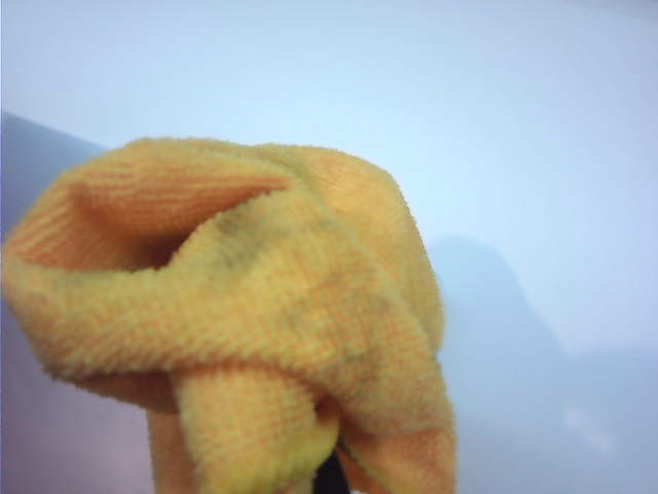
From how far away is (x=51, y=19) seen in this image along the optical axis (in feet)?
1.25

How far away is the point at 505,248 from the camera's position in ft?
0.91

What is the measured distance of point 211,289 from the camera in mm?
70

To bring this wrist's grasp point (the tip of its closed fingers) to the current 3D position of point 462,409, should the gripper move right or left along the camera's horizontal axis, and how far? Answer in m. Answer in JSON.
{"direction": "right", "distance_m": 0.079}

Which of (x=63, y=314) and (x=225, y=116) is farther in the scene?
(x=225, y=116)

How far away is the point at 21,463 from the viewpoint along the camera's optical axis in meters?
0.27

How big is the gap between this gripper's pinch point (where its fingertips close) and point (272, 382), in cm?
3.0

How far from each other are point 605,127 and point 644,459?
0.611ft

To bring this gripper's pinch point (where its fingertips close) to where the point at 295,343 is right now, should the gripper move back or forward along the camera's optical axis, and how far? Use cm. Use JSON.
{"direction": "back", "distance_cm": 2.4}

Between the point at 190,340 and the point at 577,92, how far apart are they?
303 mm

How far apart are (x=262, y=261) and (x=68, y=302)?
0.093ft

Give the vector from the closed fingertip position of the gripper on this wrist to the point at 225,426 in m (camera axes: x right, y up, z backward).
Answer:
(-0.006, 0.012, 0.030)

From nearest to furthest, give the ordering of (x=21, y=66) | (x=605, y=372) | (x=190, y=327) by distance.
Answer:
1. (x=190, y=327)
2. (x=605, y=372)
3. (x=21, y=66)

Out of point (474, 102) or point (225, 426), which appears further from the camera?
point (474, 102)

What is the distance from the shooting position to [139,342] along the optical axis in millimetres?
64

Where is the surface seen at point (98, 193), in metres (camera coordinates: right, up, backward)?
(-0.043, 0.009, -0.086)

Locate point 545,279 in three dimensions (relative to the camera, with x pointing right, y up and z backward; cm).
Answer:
(12.0, -1.9, -26.8)

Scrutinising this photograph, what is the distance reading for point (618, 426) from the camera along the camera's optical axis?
0.24 meters

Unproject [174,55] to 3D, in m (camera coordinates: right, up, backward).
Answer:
(-0.120, 0.142, -0.351)

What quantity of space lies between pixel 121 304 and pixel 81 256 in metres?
0.02

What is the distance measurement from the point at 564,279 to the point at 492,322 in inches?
1.87

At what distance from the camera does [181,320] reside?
0.215 ft

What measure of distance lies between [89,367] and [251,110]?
11.30 inches

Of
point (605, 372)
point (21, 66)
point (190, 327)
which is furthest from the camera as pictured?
point (21, 66)

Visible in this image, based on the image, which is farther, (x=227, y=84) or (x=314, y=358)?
(x=227, y=84)

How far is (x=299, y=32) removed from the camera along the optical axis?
0.34 metres

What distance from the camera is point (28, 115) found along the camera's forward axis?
361 mm
